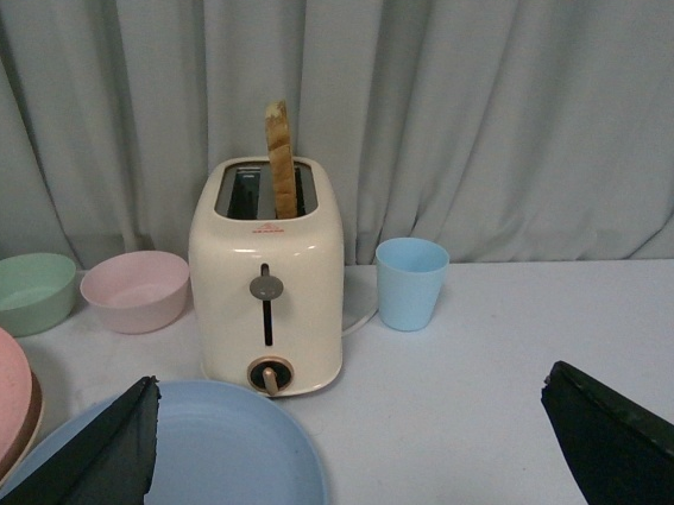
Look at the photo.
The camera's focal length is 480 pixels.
### Tell me the along-axis distance from the gripper's tips to the cup at (411, 283). Measure in cm. A rough figure will do. Spell it out.
Thirty-three centimetres

### Relative to the gripper, how far over to the left or right is the cup at (411, 283)? Measure in cm. A rough figure will do. Spell it out.
Right eleven centimetres

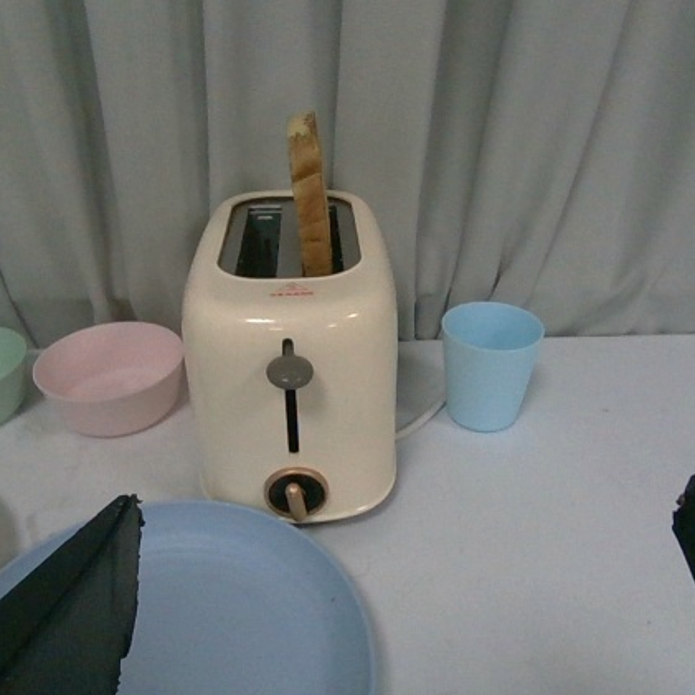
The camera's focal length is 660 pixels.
### Tell me the along-axis distance from the gripper's tips to the blue plate at (240, 634). Measure in cm. A rough figure will do. Spell it out.
Sixteen centimetres

### Relative to the gripper, how far over to the left or right is the blue plate at (240, 634)? Measure in cm. A rough figure will do. Spell it out.
Left six centimetres

